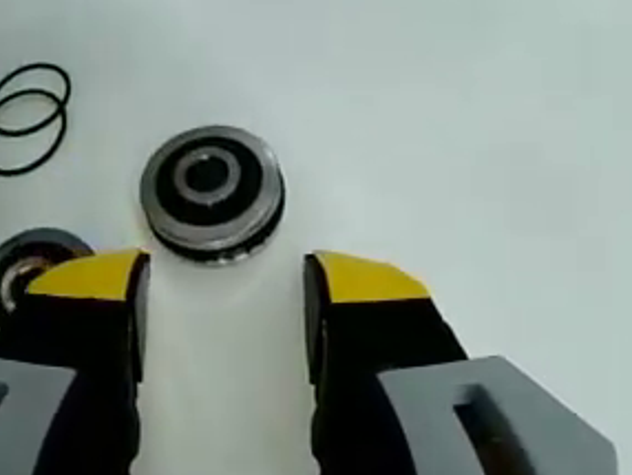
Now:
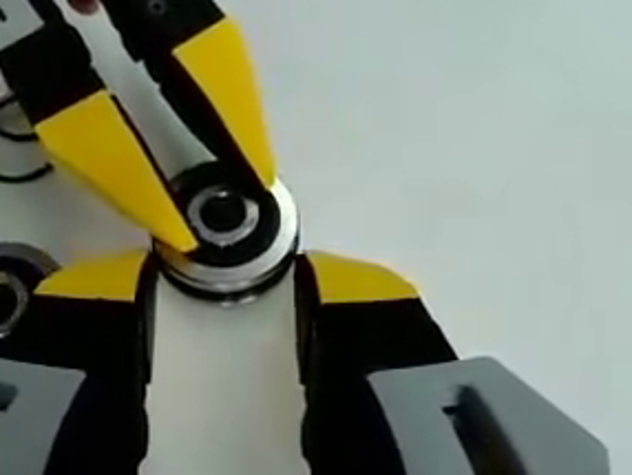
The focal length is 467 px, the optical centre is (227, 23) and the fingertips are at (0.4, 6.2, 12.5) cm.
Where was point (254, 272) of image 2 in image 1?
[241, 227]
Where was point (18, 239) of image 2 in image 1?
[41, 225]
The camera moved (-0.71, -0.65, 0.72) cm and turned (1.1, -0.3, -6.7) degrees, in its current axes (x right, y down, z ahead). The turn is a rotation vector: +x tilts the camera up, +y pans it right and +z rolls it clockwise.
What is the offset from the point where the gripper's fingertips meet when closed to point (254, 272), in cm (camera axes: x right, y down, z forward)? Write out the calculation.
Match in image 1: (241, 227)
Lens distortion: too large to triangulate
Estimated depth ≈ 10.9 cm
Right of the camera ≈ 0.7 cm
Down from the camera ≈ 6.4 cm
Offset = (right, down, depth) − fingertips = (0.7, 6.4, 10.9) − (0.4, 6.2, 12.5) = (0.3, 0.2, -1.6) cm
Between the fingers? yes
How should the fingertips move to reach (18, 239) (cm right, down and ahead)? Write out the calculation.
Match in image 1: (41, 225)
Lens distortion: too large to triangulate
Estimated depth ≈ 13.1 cm
Right of the camera ≈ -6.9 cm
Down from the camera ≈ 7.1 cm
Offset = (right, down, depth) − fingertips = (-6.9, 7.1, 13.1) − (0.4, 6.2, 12.5) = (-7.3, 0.9, 0.6) cm
Between the fingers? no
